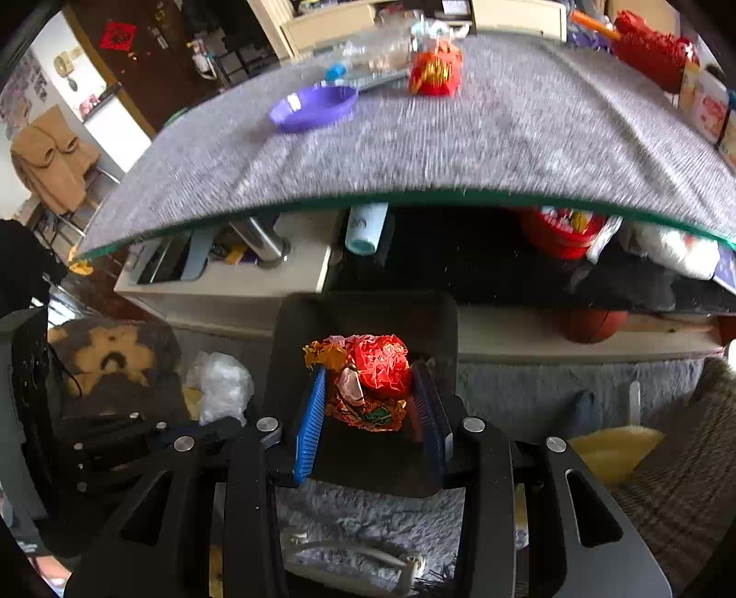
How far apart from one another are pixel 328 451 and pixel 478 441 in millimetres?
209

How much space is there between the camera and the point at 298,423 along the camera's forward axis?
7.8cm

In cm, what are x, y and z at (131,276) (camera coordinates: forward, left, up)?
(45.6, 51.6, 5.7)

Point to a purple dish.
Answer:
(315,108)

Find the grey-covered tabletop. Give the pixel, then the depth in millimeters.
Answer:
(460, 152), 138 millimeters

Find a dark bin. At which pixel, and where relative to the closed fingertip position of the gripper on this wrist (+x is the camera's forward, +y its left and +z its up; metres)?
(368,322), offset (0.146, 0.000, 0.017)

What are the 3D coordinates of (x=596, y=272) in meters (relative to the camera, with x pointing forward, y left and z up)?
(0.257, -0.274, 0.036)

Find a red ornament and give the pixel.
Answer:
[435,69]

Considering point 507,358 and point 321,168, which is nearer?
point 321,168

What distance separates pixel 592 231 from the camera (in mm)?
228

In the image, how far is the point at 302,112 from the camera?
0.672 ft

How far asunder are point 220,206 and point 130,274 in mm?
506

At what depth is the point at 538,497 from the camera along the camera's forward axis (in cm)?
5.1

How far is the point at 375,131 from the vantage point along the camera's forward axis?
167 mm

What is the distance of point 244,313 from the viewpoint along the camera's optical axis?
0.426 meters

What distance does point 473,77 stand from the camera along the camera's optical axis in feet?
0.612

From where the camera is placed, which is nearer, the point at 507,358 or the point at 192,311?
the point at 507,358

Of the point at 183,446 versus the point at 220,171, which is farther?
the point at 220,171

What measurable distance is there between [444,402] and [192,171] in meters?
0.304

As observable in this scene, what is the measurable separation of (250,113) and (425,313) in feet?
1.022

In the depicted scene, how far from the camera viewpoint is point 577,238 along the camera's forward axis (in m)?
0.234
